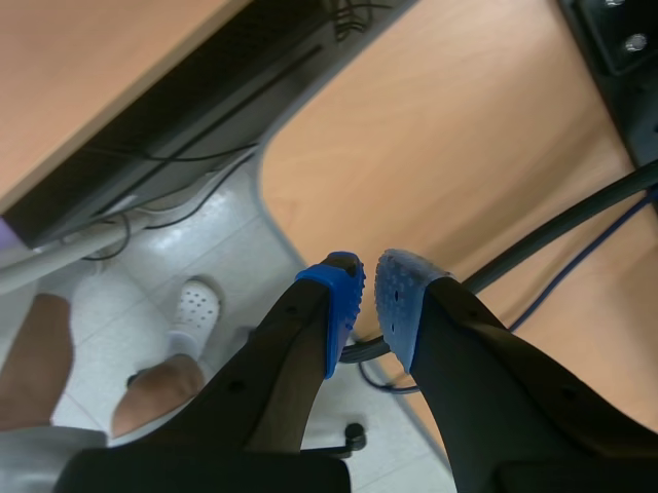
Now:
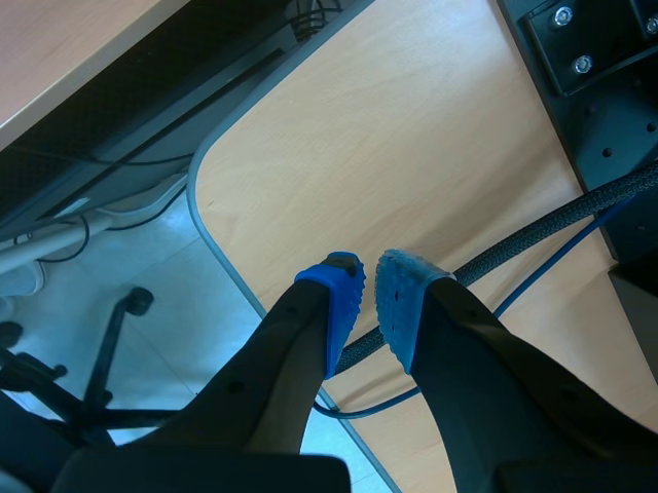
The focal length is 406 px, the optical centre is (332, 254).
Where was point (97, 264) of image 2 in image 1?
[136, 262]
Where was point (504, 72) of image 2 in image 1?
[555, 54]
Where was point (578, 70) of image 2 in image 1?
[632, 48]
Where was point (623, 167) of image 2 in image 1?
out of view
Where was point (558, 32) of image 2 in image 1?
[610, 12]
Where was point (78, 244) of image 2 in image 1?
[120, 243]
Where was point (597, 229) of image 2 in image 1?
[649, 205]
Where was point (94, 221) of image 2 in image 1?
[134, 220]
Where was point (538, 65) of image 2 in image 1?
[589, 45]
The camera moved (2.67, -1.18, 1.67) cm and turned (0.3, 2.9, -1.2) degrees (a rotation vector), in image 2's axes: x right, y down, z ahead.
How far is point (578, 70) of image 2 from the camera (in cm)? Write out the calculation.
Match in image 1: (632, 48)
Lens distortion: small
With the camera's turn undone = (632, 48) rotated by (-0.3, -2.9, 1.2) degrees = (605, 64)
Parallax in x = 605 - 578 = 27 px
Pixels from centre = 605 - 332 = 273 px
Depth = (focal length * move right - pixels from centre * move ahead) / parallax = (406 * 2.67 - 273 * 1.67) / 27 = (1084.02 - 455.91) / 27 = 628.11 / 27 = 23.3 cm
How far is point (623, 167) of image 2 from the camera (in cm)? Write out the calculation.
Match in image 1: out of view, so can't triangulate
Estimated depth: about 26.1 cm
